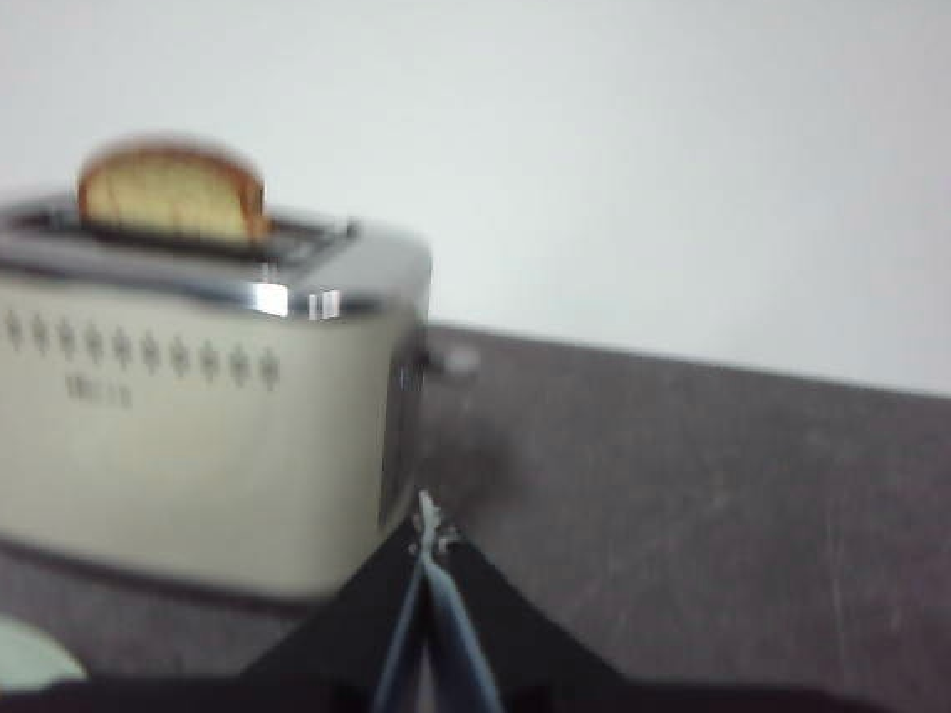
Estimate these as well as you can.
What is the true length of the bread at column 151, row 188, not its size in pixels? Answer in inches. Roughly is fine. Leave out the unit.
3
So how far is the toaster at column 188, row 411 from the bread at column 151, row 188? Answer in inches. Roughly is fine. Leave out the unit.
4
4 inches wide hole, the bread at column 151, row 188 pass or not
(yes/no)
Yes.
